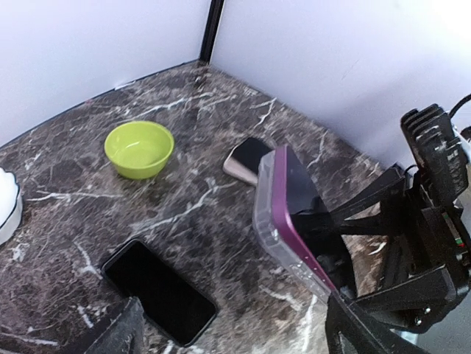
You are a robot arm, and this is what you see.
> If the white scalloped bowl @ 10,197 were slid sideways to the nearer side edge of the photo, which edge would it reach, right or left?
left
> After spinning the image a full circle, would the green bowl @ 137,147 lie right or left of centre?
left
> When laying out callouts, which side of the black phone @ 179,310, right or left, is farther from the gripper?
left
